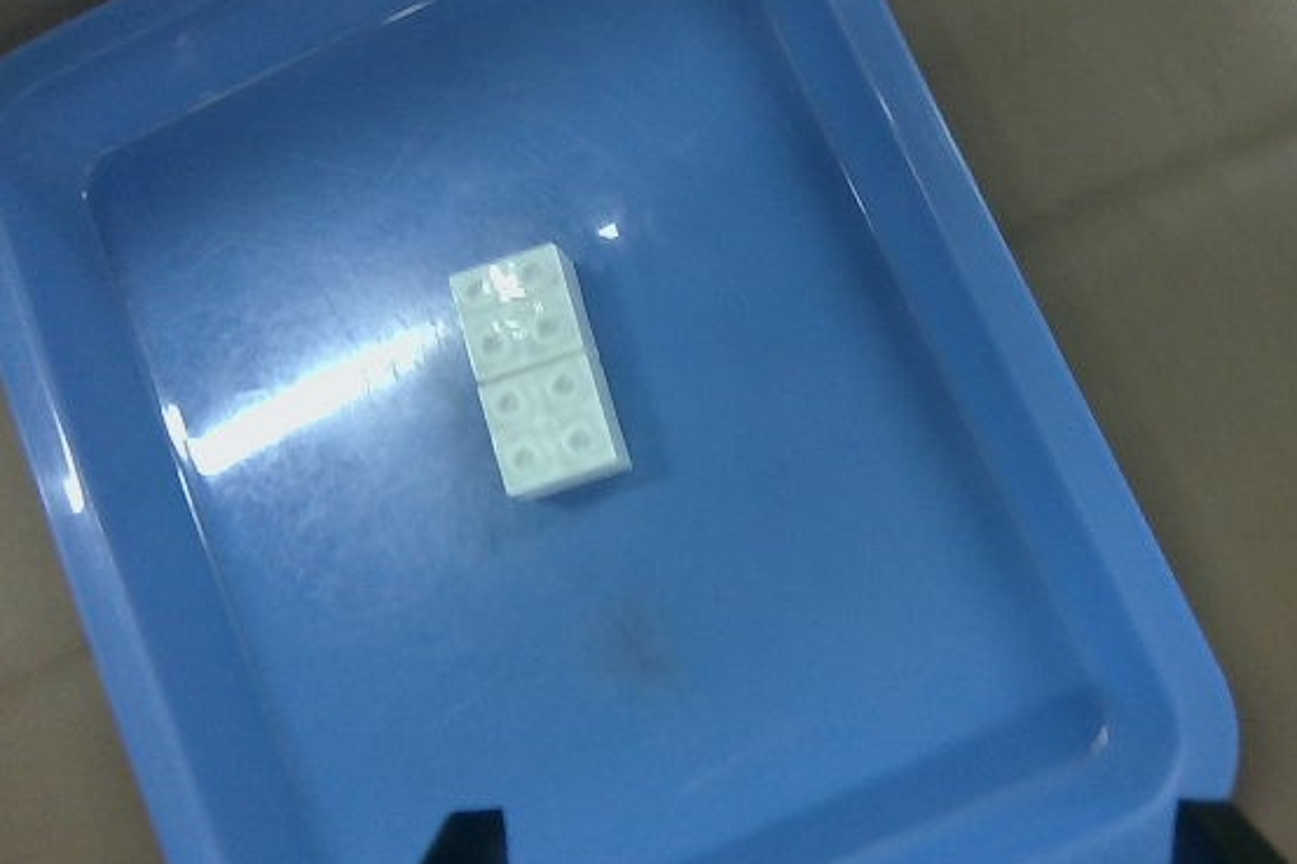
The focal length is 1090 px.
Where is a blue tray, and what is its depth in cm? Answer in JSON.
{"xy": [829, 696], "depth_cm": 29.9}
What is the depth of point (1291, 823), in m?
0.283
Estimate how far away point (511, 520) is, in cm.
31.5
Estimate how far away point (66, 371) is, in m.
0.308
